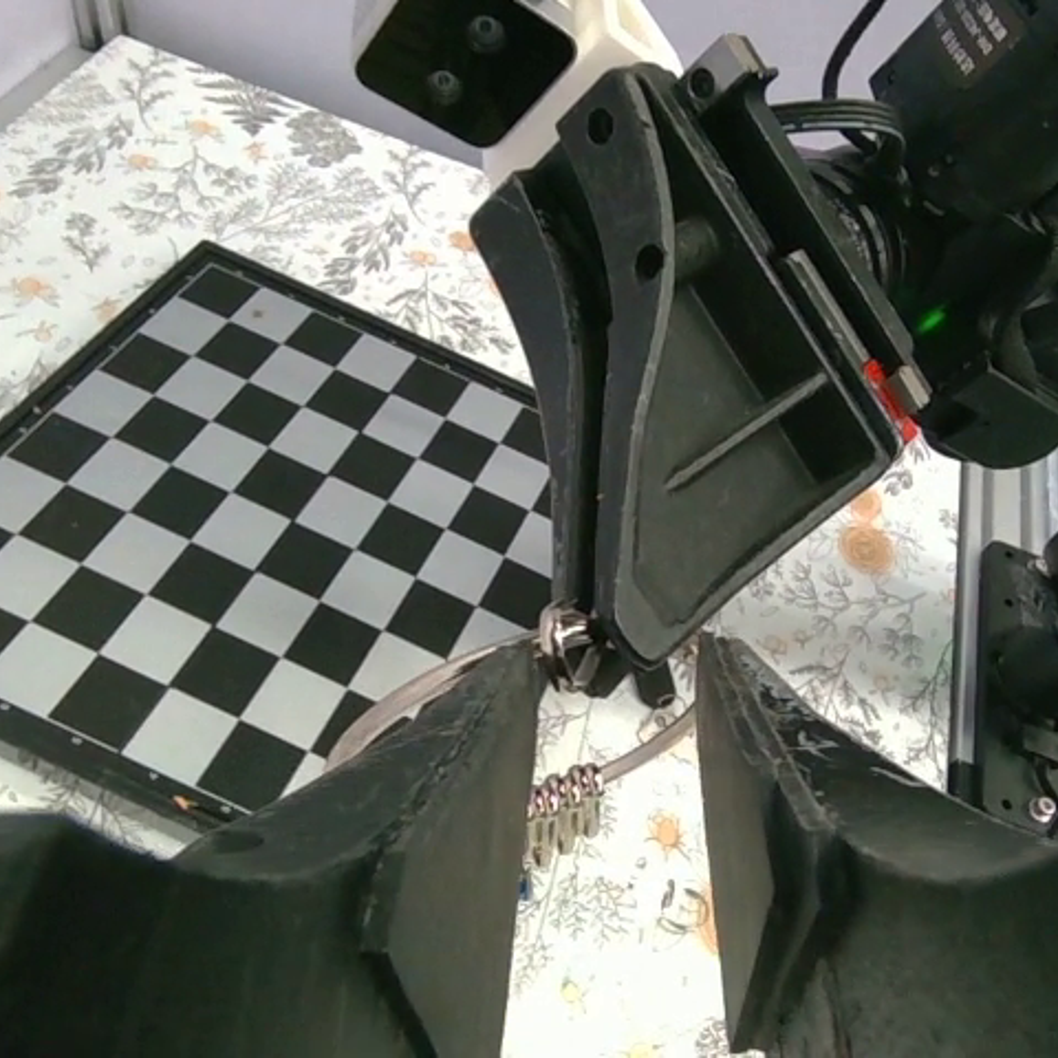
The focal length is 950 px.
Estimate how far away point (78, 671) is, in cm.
42.9
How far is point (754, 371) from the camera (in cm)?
20.7
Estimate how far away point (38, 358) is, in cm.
54.0
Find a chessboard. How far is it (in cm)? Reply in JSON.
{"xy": [234, 530], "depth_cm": 48.8}
